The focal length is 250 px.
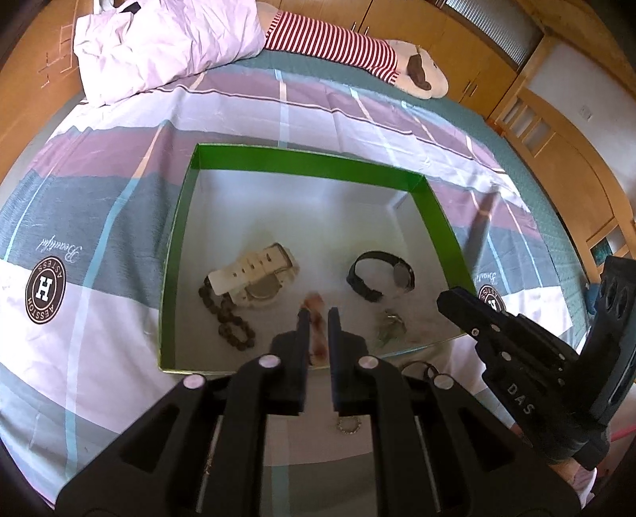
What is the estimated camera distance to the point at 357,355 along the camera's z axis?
8.5 cm

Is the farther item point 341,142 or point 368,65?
point 368,65

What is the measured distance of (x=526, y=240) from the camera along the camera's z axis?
468 mm

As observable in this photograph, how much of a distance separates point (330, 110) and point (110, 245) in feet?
1.517

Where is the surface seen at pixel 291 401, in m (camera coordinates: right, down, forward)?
(-0.008, 0.044, 0.063)

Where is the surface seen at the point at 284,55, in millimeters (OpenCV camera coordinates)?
(-115, -687, 637)

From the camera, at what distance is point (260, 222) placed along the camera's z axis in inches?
10.26

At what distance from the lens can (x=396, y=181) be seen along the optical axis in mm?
290

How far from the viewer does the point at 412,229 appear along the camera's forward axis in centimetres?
31.0

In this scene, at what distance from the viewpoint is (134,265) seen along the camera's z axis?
19.1 cm

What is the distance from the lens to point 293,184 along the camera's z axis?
0.887 ft

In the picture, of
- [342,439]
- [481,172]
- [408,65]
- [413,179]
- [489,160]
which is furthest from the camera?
[408,65]

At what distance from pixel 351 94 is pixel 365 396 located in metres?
0.660

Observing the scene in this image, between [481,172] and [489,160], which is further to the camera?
[489,160]

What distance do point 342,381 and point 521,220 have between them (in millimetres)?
742

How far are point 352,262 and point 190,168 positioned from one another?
0.634ft

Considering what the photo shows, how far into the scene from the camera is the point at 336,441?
0.170 m

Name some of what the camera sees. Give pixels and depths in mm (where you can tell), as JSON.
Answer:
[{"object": "green box", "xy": [433, 223], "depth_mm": 270}, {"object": "red bead bracelet", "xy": [316, 302]}]
